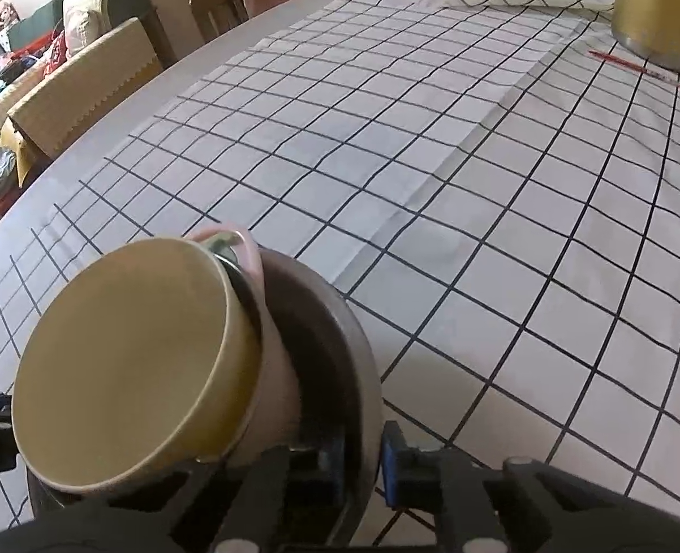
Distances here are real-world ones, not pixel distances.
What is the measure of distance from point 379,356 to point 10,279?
39.6 cm

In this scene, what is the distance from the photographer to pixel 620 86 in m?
0.356

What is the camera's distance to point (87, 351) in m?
0.169

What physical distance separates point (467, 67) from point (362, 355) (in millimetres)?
373

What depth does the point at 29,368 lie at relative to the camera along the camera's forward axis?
0.473ft

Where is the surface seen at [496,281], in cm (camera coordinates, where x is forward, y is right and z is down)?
(24.2, 9.4, 0.2)

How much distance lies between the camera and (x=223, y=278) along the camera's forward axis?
14.2 centimetres

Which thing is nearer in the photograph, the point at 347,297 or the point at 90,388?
the point at 90,388

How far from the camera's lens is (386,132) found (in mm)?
343

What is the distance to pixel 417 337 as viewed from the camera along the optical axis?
9.07 inches

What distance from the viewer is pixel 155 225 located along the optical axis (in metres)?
0.330

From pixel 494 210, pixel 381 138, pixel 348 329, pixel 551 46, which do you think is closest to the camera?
pixel 348 329

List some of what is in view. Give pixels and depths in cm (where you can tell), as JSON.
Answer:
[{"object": "metal bowl", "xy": [366, 358]}, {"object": "gold jug", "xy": [662, 8]}, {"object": "red pen", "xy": [638, 69], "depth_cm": 37.4}]

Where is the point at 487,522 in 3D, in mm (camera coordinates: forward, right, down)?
(58, 24, 40)

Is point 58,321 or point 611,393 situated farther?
point 611,393

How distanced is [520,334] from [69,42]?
7.834 feet

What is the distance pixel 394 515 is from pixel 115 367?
0.151m

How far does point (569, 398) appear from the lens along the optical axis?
192 millimetres
